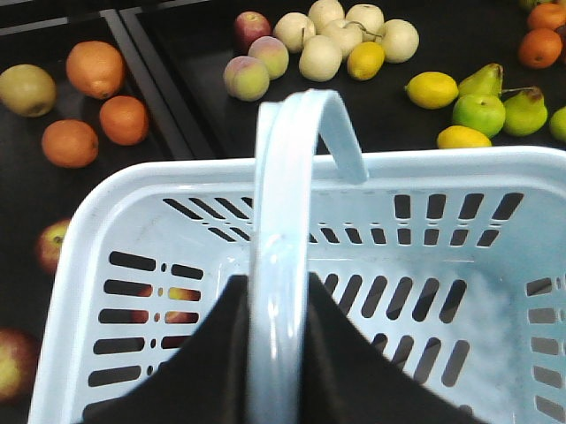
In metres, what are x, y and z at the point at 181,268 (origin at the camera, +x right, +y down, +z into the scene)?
(-0.069, 0.056, 0.324)

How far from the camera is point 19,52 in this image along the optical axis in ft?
2.626

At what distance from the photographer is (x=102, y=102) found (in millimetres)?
767

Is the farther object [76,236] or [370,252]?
[370,252]

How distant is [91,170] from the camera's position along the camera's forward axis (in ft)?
2.179

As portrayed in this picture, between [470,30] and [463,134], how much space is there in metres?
0.430

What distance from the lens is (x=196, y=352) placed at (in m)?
0.082

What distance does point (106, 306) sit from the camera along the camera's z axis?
0.249m

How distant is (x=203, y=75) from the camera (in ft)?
2.740

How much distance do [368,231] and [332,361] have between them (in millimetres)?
211

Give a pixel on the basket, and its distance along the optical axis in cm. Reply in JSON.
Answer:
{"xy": [460, 162], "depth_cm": 19.9}

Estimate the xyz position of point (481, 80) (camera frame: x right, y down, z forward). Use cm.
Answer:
(35.2, -19.2, 75.0)

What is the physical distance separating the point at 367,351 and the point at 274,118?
6.3cm

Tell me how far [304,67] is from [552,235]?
63.5 cm

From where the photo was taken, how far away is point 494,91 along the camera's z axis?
0.744m

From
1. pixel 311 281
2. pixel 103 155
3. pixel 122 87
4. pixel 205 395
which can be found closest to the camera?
pixel 205 395

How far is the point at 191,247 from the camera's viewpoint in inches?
12.57

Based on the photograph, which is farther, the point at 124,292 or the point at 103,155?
the point at 103,155
